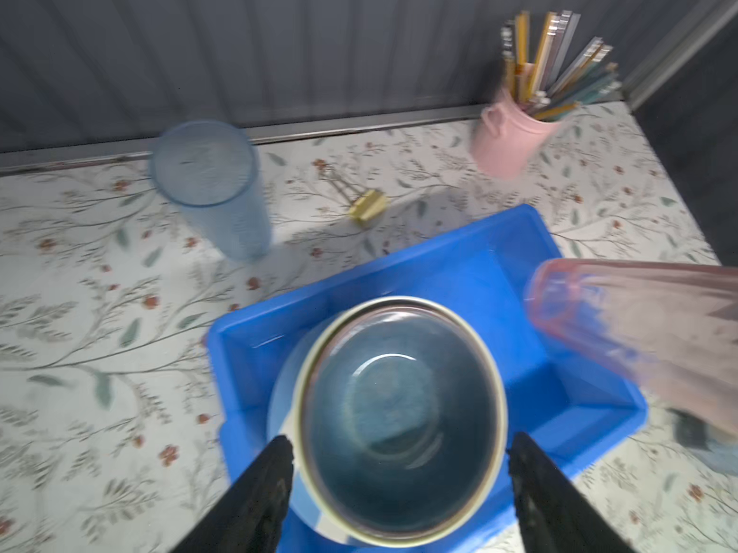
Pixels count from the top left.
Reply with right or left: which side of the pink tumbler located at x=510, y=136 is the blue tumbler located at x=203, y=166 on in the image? left
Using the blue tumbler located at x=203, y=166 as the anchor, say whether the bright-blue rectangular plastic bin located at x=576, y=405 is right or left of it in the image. right
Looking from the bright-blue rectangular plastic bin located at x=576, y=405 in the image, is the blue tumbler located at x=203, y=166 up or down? up
